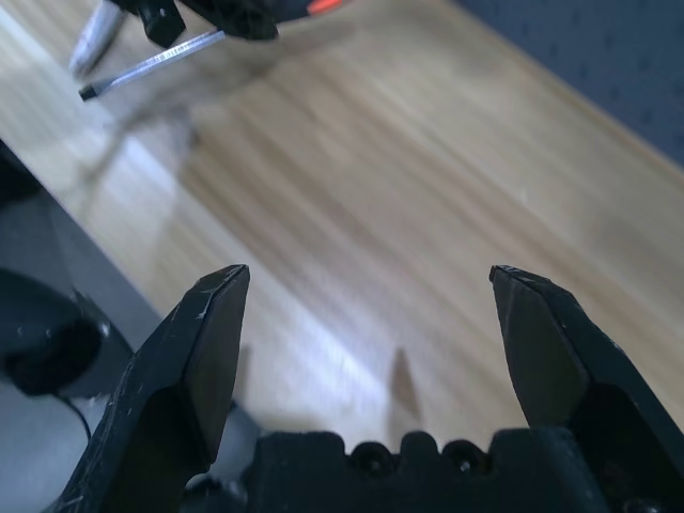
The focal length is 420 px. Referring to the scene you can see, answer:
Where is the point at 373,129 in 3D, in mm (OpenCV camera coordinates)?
(22, -74, 260)

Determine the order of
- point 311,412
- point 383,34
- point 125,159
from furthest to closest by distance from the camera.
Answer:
point 383,34 > point 125,159 > point 311,412

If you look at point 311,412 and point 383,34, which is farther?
point 383,34

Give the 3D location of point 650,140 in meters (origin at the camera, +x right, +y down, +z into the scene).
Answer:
(0.200, -0.071, 0.271)

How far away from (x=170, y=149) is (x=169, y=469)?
202 mm

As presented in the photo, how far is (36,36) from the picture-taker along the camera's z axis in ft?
0.878

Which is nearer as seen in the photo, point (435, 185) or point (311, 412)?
point (311, 412)

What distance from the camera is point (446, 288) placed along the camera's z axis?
22.4 centimetres

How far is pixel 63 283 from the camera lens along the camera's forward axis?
2.654ft

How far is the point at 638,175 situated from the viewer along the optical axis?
260 millimetres

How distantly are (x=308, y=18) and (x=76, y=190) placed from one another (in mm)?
187

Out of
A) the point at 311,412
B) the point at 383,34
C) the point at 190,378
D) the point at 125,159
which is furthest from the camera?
the point at 383,34

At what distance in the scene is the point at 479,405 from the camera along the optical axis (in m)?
0.202

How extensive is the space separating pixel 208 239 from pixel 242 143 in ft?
0.208

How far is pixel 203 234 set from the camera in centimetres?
22.6

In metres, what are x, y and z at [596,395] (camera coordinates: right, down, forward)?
(0.047, 0.026, 0.076)

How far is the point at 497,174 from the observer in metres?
0.253

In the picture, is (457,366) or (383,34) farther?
(383,34)

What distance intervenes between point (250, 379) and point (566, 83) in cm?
27.4

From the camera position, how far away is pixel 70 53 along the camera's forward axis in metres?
0.265

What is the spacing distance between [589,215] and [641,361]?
0.276 feet

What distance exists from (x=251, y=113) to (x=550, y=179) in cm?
18.5

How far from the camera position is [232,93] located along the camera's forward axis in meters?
0.263
